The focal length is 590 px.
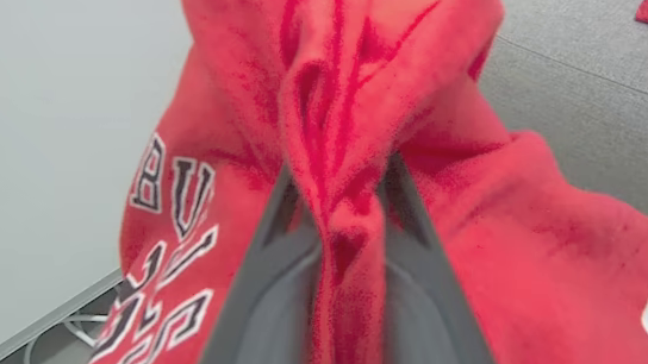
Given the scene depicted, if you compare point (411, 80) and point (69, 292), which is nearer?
point (411, 80)

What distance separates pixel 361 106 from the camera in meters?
0.087

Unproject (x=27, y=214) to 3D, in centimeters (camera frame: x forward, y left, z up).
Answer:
(63.3, 30.8, -3.3)

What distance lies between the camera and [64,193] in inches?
25.45

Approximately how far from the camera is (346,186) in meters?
0.081

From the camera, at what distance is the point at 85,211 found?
67.3 centimetres

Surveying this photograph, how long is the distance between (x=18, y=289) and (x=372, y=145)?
0.689 meters

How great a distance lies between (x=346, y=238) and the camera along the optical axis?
0.077 meters

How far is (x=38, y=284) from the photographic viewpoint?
0.682m

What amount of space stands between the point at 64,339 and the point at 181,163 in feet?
2.357

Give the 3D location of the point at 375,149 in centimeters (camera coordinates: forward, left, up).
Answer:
(8.4, -0.8, 0.5)

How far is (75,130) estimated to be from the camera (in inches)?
24.38

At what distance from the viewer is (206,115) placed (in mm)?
121

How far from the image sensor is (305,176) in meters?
0.080

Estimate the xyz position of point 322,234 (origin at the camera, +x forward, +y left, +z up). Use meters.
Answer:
(0.078, 0.000, -0.007)

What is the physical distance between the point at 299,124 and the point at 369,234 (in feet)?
0.063

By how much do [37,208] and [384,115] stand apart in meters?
0.632

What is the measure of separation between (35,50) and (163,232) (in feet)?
1.649

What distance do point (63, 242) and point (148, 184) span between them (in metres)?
0.595
